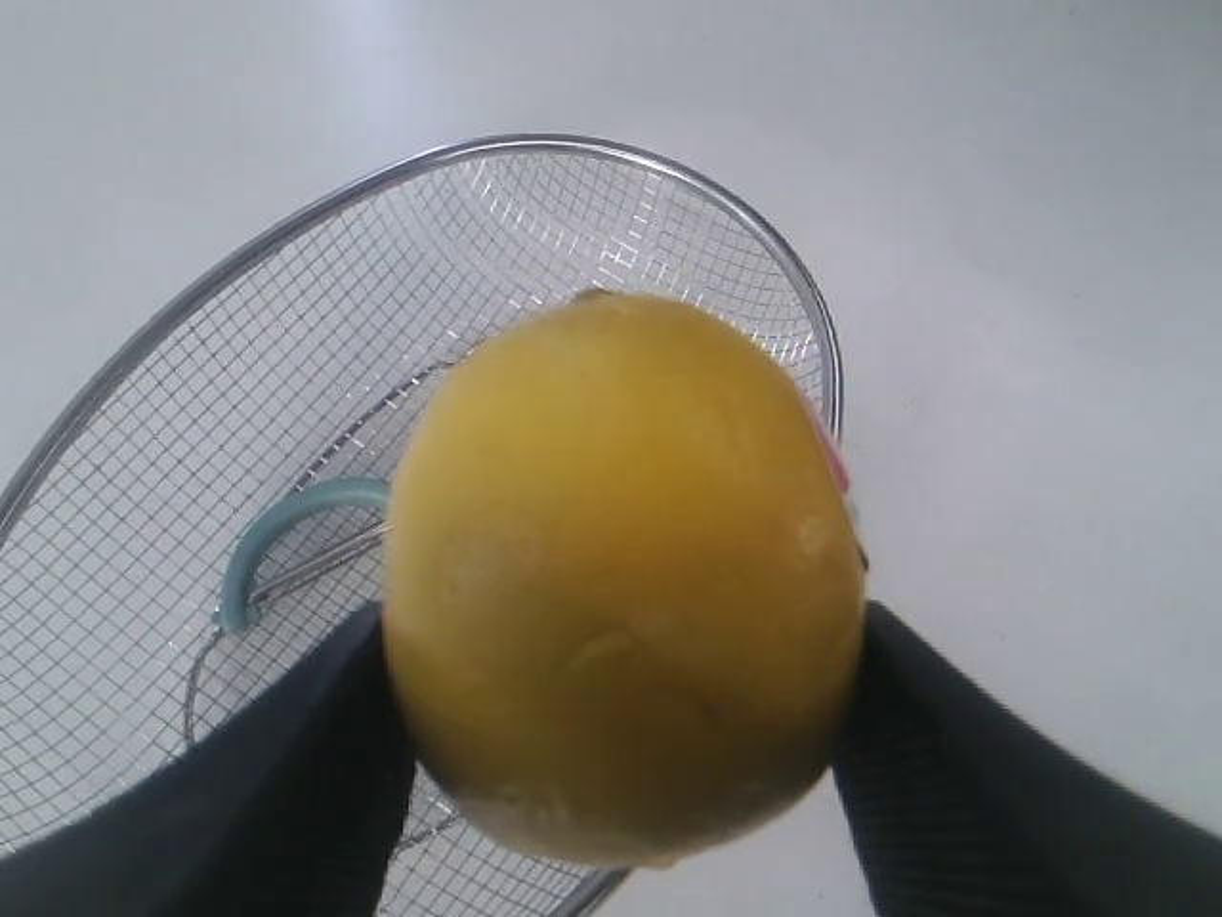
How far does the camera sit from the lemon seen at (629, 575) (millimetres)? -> Approximately 90 millimetres.
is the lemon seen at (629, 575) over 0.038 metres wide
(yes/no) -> Yes
